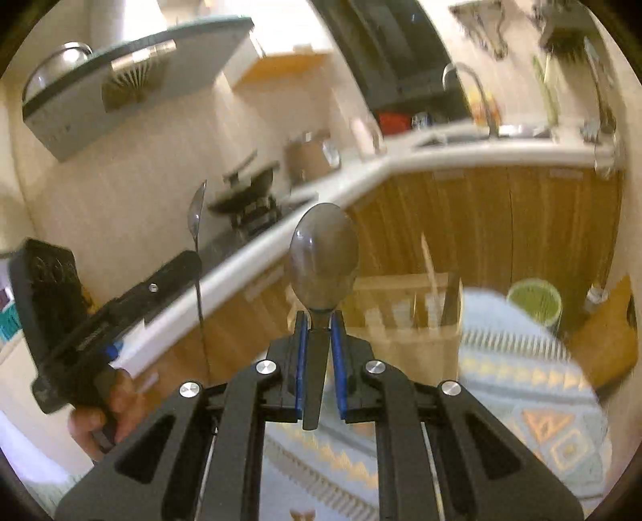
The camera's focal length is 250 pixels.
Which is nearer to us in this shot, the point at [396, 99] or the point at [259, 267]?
the point at [259, 267]
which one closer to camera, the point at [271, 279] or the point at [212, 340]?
the point at [212, 340]
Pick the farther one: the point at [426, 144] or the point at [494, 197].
the point at [426, 144]
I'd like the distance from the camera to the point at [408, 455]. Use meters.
approx. 0.046 meters
